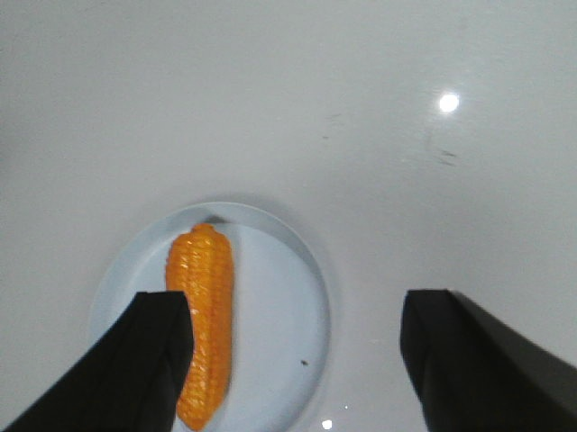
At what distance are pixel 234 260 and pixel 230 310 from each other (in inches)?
1.63

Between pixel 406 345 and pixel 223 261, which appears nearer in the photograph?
pixel 406 345

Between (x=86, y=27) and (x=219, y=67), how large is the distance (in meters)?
0.151

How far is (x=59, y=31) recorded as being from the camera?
1.433ft

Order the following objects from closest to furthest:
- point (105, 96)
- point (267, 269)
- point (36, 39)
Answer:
1. point (267, 269)
2. point (105, 96)
3. point (36, 39)

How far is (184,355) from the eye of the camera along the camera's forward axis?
0.104 meters

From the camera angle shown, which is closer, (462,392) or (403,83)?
(462,392)

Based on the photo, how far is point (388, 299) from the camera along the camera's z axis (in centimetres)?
30.4

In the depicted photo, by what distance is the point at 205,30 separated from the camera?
15.63 inches

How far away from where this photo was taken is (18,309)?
370 mm

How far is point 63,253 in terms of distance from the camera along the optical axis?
373mm

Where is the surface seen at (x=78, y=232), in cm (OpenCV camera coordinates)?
(-17.3, 2.3, 37.5)

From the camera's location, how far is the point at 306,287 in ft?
1.038

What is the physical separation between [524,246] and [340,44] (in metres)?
0.205

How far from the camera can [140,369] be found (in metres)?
0.082

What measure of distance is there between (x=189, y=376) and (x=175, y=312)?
203 millimetres

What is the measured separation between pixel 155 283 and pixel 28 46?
0.929 feet

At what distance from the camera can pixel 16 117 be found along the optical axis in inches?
16.62

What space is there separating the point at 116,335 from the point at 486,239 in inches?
10.61

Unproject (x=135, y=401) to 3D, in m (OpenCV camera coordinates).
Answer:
(-0.025, 0.033, 0.075)

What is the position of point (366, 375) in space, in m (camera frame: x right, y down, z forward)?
(0.053, 0.112, 0.294)

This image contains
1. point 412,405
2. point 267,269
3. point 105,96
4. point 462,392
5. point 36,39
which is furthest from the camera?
point 36,39

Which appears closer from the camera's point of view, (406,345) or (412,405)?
(406,345)
